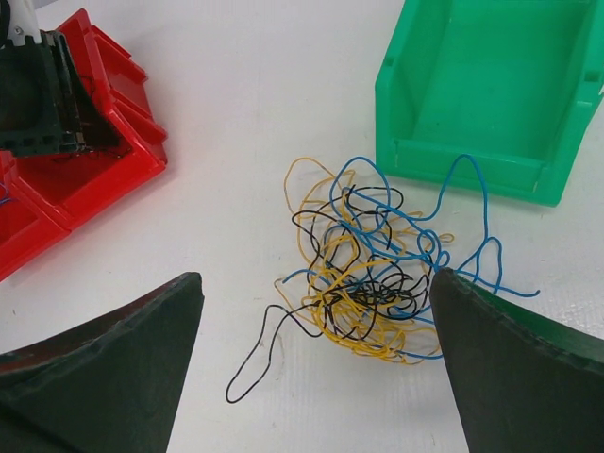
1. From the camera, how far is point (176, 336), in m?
Roughly 0.122 meters.
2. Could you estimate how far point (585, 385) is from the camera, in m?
Roughly 0.061 meters.
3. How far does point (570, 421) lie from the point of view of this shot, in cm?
Roughly 6.5 centimeters.
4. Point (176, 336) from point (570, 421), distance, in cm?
Roughly 10.0 centimeters.
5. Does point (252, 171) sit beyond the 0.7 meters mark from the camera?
No.
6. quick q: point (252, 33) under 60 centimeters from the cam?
Yes.
